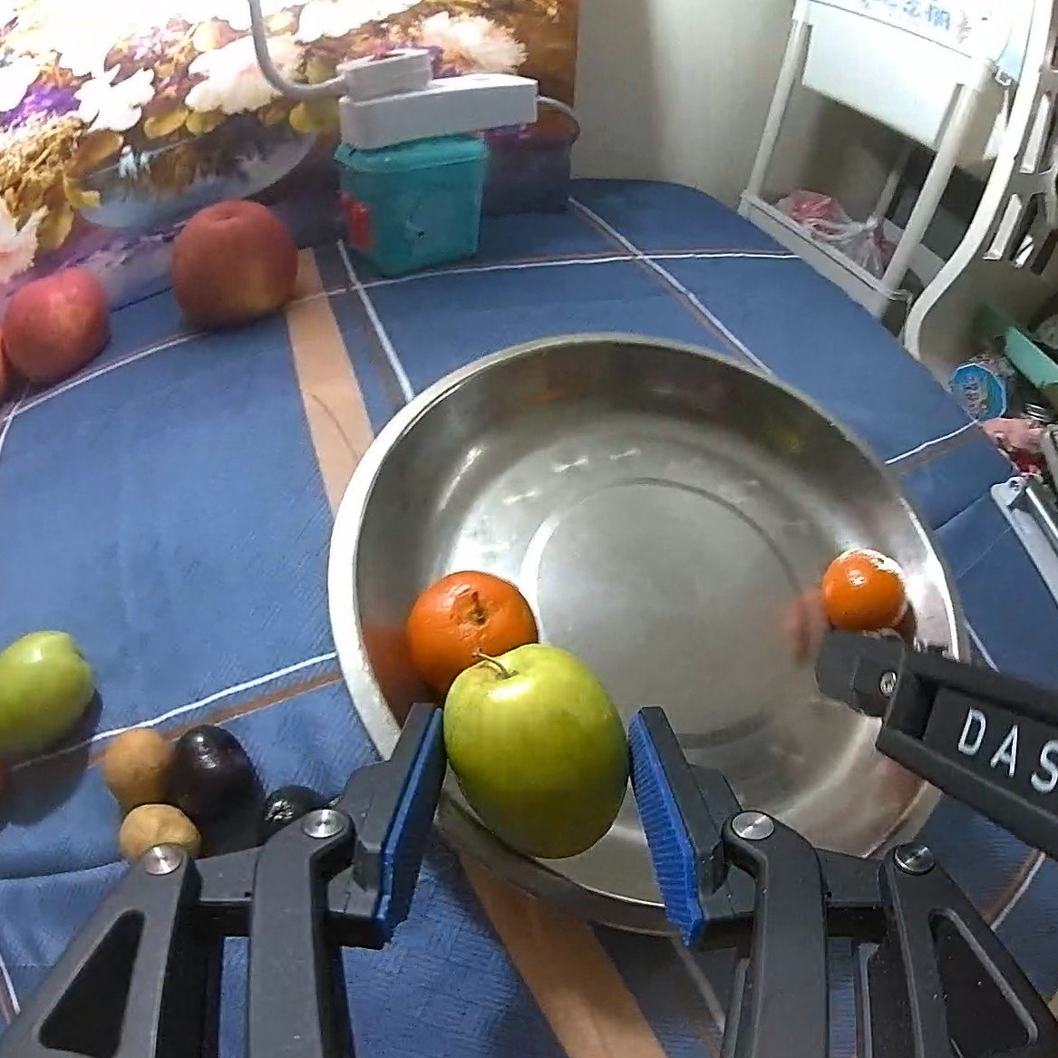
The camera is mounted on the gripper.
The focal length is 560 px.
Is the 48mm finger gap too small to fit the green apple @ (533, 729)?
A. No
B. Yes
A
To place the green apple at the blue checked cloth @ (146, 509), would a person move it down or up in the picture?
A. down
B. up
B
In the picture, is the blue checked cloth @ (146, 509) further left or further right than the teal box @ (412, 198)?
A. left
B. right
A
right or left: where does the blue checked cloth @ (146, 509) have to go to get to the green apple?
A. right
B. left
A
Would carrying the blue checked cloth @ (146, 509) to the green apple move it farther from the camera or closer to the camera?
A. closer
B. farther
A
